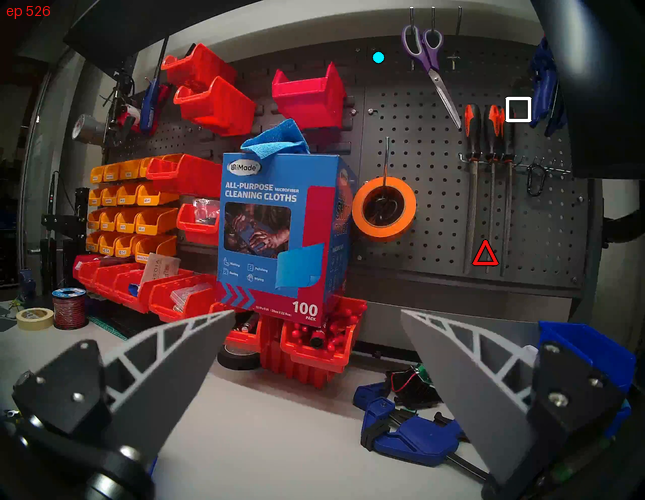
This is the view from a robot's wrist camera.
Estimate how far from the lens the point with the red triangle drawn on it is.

roughly 42.3 centimeters

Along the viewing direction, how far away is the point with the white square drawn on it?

roughly 39.1 centimeters

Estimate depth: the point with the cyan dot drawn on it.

roughly 47.2 centimeters

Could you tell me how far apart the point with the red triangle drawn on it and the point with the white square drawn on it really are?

roughly 28.7 centimeters

